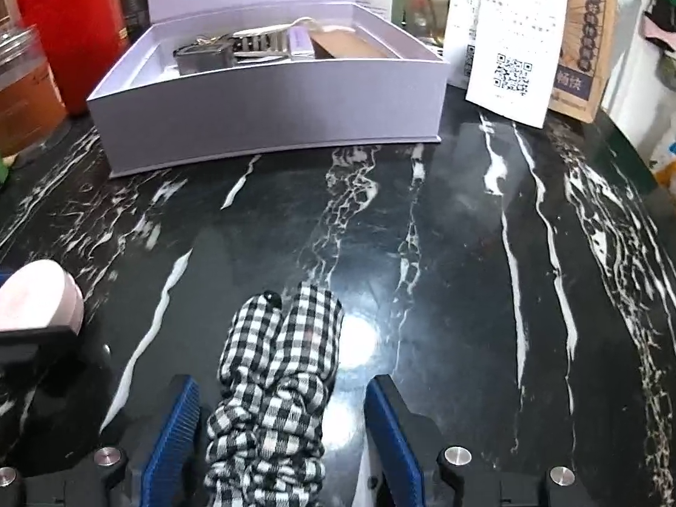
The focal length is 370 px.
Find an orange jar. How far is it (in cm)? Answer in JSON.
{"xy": [7, 93], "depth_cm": 21.0}
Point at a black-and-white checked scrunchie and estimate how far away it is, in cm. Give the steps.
Pixel: (276, 434)
Edges: (208, 421), (322, 433)
Size in pixels = sqrt((322 - 208)**2 + (433 - 421)**2) = 115 px
Actual size ~ 3.5 cm
Distance from the camera = focal length * actual size / size in pixels = 370 * 3.5 / 115 = 11.3 cm
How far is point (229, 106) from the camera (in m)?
0.20
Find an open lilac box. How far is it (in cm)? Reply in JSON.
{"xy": [271, 93], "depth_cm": 19.6}
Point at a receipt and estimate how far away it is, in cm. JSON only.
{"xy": [521, 26], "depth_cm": 21.1}
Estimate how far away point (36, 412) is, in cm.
12.7
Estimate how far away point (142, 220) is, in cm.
19.5
